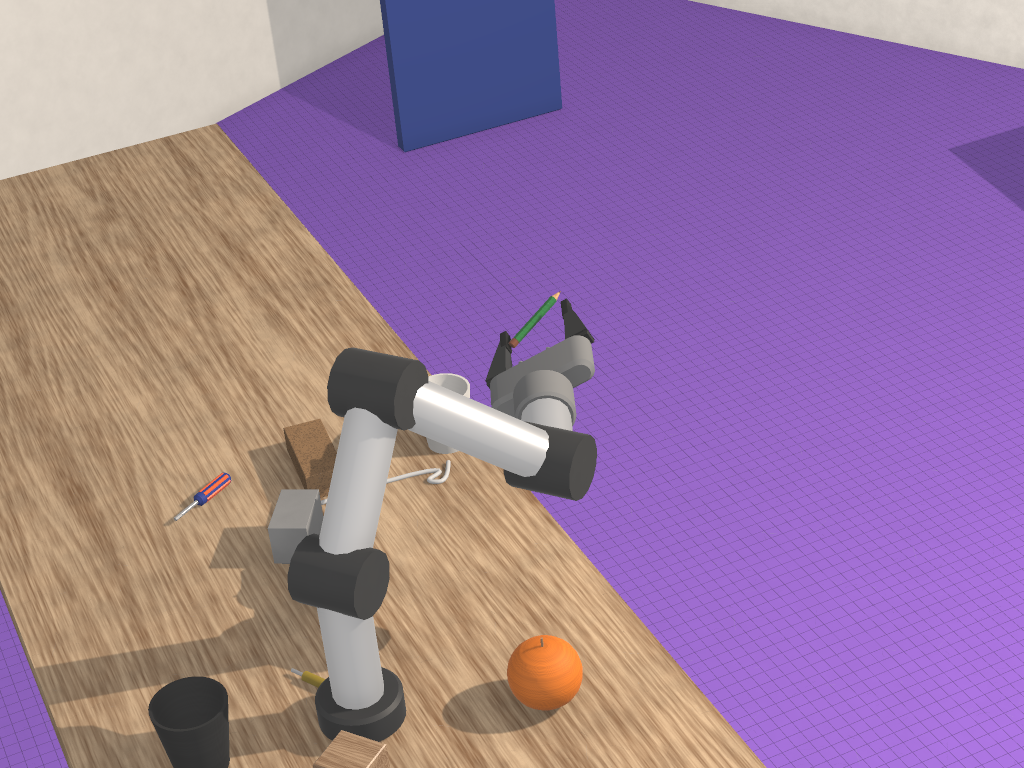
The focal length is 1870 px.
Input: what depth is the pencil at x=534, y=320 at
In feet, please.
Output: 6.7 ft.
Input: distance from camera to the plug at x=309, y=677, in feet?
Output: 6.2 ft.
Input: Depth reading at the cup at x=193, y=722, in feet?
Output: 6.0 ft.
Input: delta depth the surface at x=455, y=196 vs the surface at x=384, y=717, in feet?
Output: 9.2 ft.
Input: whether the surface at x=313, y=670 is farther from the viewer than the surface at x=793, y=661
Output: No.
Input: Is the screwdriver at x=207, y=492 at less than 10 ft from the camera?
Output: Yes.
